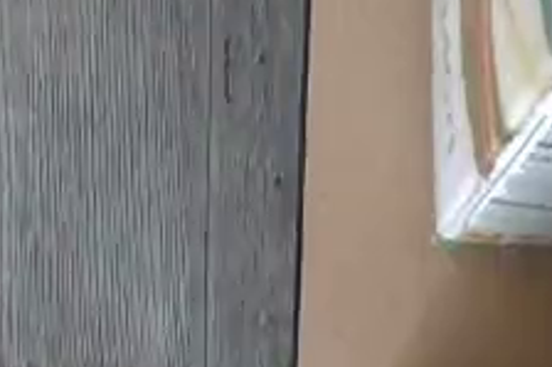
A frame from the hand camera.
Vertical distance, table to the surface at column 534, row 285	0 cm
